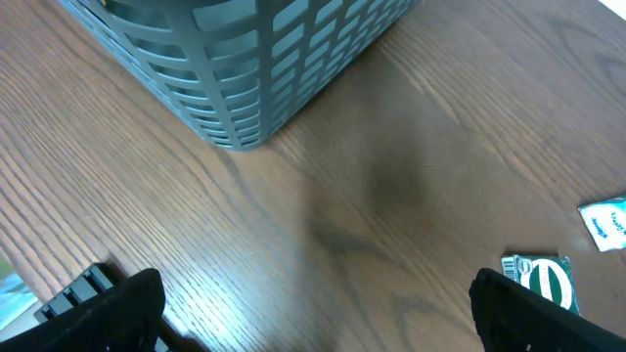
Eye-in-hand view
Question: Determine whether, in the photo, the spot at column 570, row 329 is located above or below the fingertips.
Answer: below

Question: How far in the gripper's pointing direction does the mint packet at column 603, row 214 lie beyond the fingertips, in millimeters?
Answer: approx. 232 millimeters

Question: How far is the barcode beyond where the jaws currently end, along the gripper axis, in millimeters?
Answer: approx. 194 millimeters

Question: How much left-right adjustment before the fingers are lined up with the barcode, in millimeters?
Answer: 206 millimeters right

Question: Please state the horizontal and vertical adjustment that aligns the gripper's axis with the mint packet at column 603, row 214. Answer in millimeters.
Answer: 327 millimeters right, 124 millimeters down

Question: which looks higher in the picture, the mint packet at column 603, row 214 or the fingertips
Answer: the mint packet at column 603, row 214

